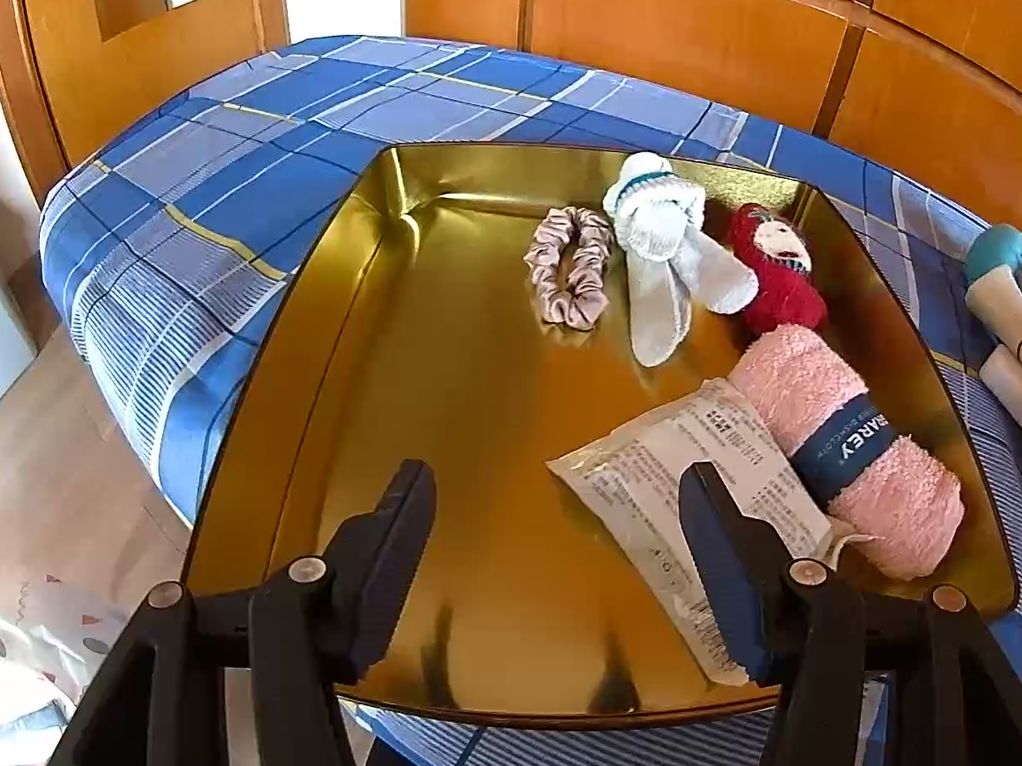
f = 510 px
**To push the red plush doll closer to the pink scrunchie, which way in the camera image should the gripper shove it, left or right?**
left

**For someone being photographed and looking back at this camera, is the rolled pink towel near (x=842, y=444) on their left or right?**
left

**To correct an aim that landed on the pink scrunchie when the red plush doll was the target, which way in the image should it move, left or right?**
right

